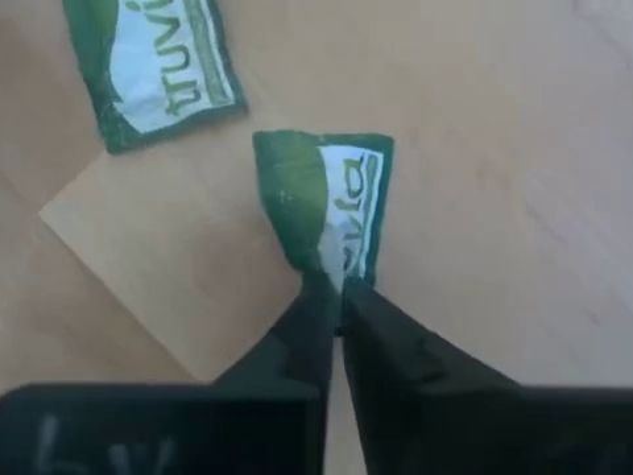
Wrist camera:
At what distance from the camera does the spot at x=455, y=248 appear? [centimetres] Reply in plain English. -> The z-distance from the camera to the spot at x=455, y=248 is 10.6 centimetres.
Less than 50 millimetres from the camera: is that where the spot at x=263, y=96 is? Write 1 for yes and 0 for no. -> 0
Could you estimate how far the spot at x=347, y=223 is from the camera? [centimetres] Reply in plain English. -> In camera coordinates, the spot at x=347, y=223 has a depth of 9.6 centimetres.
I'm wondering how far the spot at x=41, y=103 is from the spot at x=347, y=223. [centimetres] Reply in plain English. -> The real-world distance between the spot at x=347, y=223 and the spot at x=41, y=103 is approximately 7.7 centimetres.
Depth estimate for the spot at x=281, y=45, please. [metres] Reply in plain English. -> From where the picture was taken, the spot at x=281, y=45 is about 0.102 metres away.
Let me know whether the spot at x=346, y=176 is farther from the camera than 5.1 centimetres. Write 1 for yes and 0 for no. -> 1
